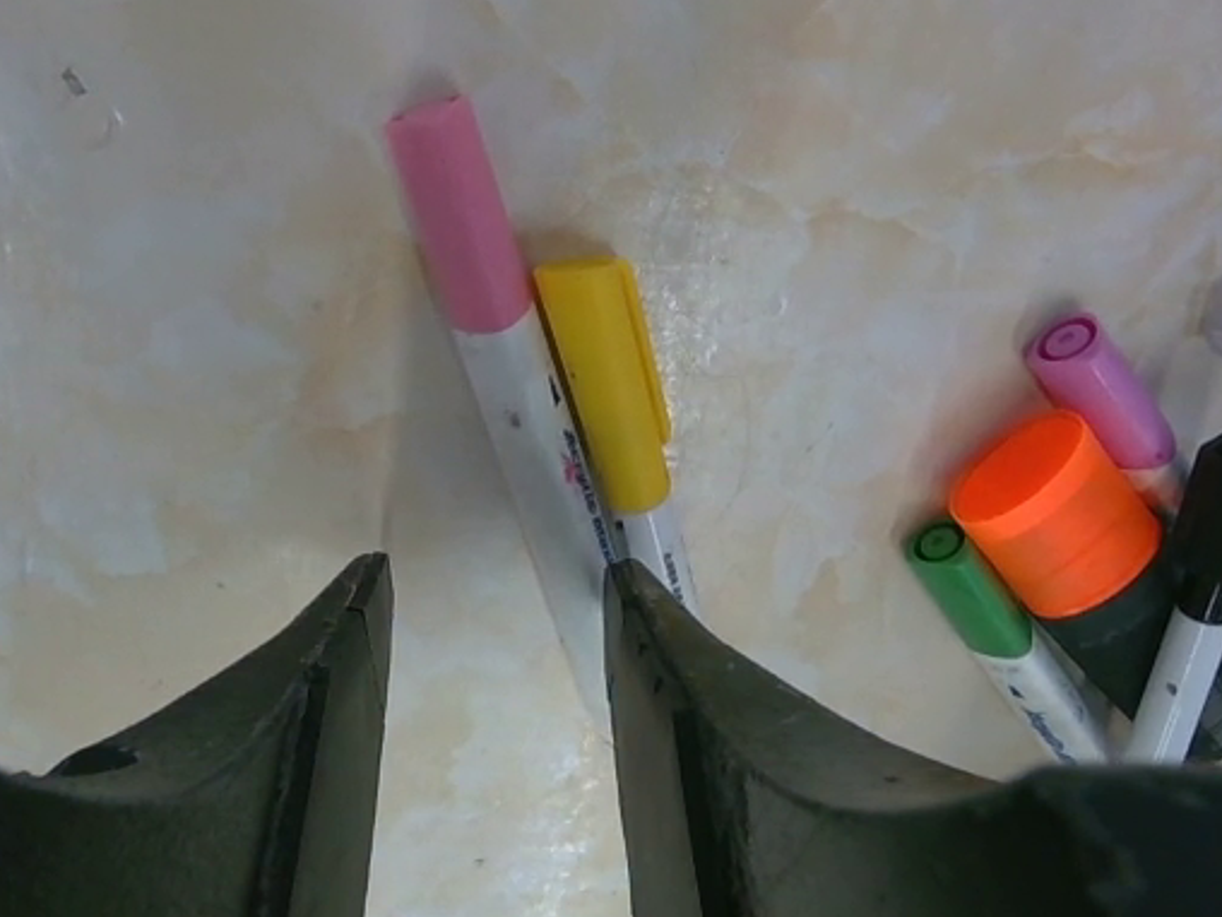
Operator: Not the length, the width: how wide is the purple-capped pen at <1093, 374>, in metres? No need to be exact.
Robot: 0.01 metres
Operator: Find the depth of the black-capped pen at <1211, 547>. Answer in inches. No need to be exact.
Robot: 6 inches
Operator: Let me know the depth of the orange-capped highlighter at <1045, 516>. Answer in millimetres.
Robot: 155 millimetres
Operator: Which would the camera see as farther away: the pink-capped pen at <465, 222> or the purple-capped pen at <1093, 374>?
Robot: the purple-capped pen
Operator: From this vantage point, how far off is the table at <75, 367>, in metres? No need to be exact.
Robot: 0.14 metres
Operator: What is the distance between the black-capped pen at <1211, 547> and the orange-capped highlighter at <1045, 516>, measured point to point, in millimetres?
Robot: 30 millimetres
